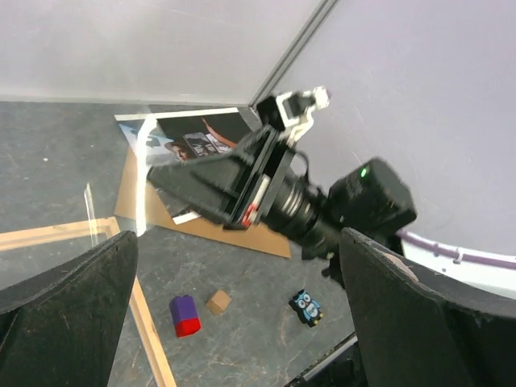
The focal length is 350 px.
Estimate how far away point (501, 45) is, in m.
0.66
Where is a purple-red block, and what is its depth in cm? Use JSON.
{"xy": [182, 305], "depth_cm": 58.5}
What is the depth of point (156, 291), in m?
0.61
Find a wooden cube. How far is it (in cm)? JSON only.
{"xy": [218, 302], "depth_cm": 62.4}
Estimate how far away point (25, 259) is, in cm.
53.1
